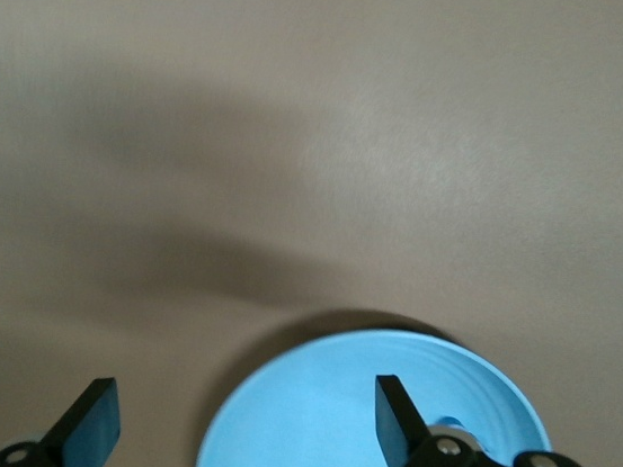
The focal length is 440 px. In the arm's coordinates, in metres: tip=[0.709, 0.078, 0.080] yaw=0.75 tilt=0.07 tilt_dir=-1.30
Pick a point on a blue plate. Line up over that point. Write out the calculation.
Blue plate: at (364, 424)
Where the gripper would land: (260, 303)
Gap right in the image ≈ 0.060 m
Gap up in the image ≈ -0.074 m
Image right, in the arm's axes = (cos(yaw), sin(yaw)) = (cos(0.75), sin(0.75)) = (0.732, 0.682)
Image up, in the arm's axes = (-sin(yaw), cos(yaw)) = (-0.682, 0.732)
Move = gap right × image right + gap up × image up = 0.060 × (0.732, 0.682) + (-0.074) × (-0.682, 0.732) = (0.094, -0.013) m
New position = tip + move = (0.709, 0.078) + (0.094, -0.013) = (0.803, 0.065) m
Length of the move = √(0.094² + (-0.013)²) = 0.095 m
Lined up before the move (within 0.02 m)? 0.095 ≥ 0.02, so no
